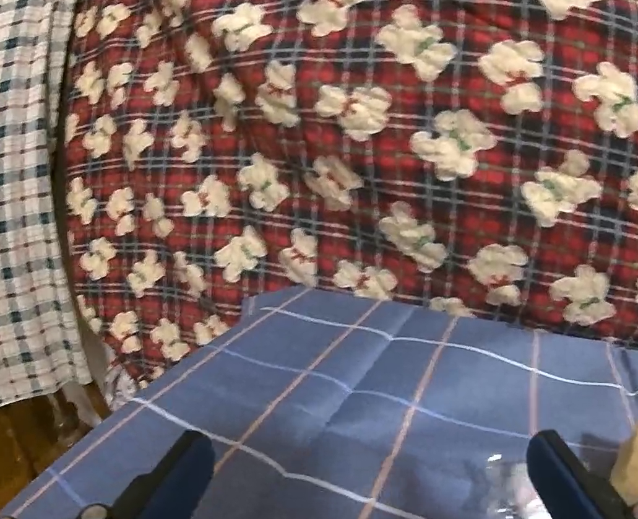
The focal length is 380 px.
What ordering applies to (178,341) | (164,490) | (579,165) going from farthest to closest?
1. (178,341)
2. (579,165)
3. (164,490)

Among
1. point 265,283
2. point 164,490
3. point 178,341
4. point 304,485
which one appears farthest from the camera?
point 178,341

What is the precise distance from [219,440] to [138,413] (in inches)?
2.87

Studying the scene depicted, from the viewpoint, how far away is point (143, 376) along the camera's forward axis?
63.9 centimetres

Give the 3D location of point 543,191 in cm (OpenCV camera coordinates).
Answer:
(20.5, -7.2, 30.6)

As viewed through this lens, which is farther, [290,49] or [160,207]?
[160,207]

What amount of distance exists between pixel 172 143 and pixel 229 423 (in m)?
0.434

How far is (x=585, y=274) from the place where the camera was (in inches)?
12.23

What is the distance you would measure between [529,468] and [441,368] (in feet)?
0.687

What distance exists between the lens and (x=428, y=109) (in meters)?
0.333

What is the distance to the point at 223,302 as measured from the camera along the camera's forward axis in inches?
21.42

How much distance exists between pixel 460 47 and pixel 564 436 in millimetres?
345

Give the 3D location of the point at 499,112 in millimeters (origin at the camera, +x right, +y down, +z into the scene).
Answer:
(158, -142, 302)

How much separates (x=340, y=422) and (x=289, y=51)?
1.203ft

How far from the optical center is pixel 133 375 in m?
0.646

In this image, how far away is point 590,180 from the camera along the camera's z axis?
0.925 feet

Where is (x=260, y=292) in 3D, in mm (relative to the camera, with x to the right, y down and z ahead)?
(-81, 45, 524)

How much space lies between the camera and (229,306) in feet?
1.778

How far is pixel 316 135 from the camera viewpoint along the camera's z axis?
0.393 metres

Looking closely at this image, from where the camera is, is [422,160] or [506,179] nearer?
[506,179]

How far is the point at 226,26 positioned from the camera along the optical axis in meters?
0.386

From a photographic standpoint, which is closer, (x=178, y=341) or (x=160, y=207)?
(x=160, y=207)

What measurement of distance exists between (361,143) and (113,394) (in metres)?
0.743
